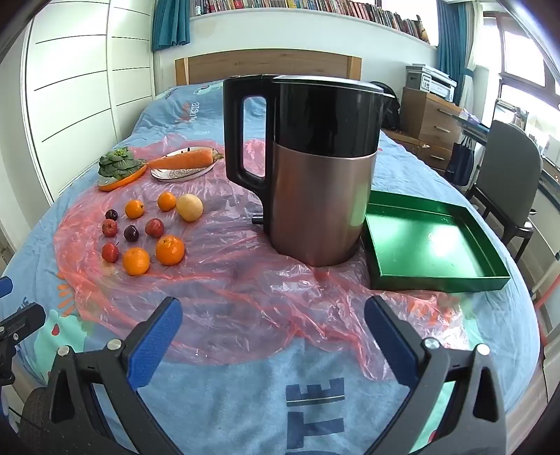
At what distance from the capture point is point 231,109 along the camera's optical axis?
0.223m

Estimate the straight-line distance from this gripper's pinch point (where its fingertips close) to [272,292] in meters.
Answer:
0.111

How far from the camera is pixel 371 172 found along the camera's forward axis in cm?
22.9

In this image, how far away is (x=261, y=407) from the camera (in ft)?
0.513

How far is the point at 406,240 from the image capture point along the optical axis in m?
0.323

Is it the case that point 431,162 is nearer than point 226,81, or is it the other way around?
point 226,81

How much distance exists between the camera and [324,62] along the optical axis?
4.220 ft

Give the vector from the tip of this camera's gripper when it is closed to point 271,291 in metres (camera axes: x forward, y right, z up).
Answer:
(0.109, -0.003, -0.028)

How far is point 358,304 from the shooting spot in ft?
0.736

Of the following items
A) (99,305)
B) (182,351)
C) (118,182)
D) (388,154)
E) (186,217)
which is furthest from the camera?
(388,154)

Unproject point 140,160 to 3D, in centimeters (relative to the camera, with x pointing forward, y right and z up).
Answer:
(54.5, -41.0, 22.8)

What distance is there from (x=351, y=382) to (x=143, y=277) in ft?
0.979

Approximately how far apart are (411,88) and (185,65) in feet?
6.347

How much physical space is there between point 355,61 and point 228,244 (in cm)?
184.3

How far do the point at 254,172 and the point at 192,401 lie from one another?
44.2cm

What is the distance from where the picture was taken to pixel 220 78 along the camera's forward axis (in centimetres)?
140.3

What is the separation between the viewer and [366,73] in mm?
1328

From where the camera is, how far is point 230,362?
190 mm

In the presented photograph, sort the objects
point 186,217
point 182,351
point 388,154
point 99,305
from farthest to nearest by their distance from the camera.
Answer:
point 388,154
point 186,217
point 99,305
point 182,351

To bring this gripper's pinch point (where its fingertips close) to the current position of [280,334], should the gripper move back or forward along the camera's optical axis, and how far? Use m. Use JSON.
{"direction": "forward", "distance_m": 0.081}

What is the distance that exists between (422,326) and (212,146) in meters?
0.661

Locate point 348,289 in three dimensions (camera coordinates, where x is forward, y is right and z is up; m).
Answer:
(0.243, 0.090, -0.067)

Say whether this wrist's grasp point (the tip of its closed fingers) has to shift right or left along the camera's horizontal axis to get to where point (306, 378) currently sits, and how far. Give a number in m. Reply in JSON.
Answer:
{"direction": "right", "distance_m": 0.032}

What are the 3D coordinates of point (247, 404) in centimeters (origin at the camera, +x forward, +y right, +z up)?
(15.8, -2.5, -16.3)

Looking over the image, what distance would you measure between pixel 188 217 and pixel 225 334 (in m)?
0.215

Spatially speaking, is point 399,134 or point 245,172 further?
point 399,134
